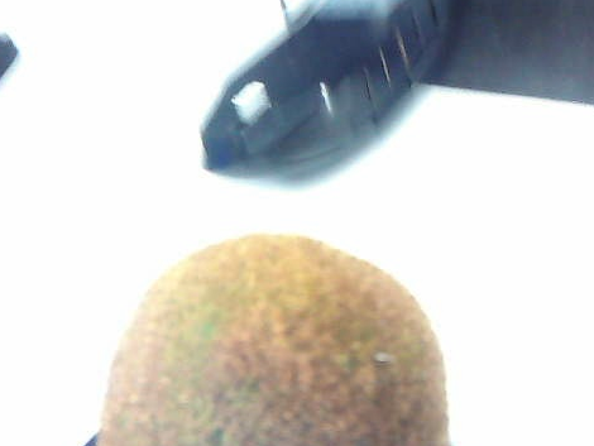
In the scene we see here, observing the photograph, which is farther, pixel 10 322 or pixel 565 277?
pixel 10 322

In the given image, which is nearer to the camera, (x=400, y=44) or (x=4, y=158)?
(x=400, y=44)

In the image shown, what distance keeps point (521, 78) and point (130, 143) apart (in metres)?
0.158

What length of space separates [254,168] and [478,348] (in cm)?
8.5

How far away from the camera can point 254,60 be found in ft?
0.648

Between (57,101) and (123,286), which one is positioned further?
(57,101)

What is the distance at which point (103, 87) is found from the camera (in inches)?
10.54

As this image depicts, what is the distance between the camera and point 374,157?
0.676 ft

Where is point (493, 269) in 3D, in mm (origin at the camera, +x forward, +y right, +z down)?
(173, 60, 14)

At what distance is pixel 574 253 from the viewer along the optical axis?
0.553 feet

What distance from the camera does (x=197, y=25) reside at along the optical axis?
0.275 m

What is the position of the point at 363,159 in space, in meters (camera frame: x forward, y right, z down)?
(0.207, 0.024, -0.023)

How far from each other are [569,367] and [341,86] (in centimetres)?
10.0

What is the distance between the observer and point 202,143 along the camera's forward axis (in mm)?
181

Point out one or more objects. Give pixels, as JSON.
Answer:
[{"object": "fuzzy golden-brown oval kiwi", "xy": [272, 375]}]

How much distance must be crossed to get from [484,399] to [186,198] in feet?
0.413

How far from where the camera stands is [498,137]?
197 millimetres

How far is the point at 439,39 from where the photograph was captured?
191mm
